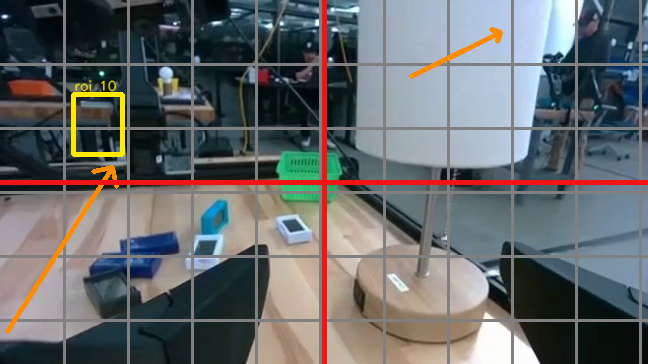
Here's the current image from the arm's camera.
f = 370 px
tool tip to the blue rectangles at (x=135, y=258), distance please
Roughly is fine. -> The Euclidean distance from the gripper fingertips to the blue rectangles at (x=135, y=258) is 16 inches.
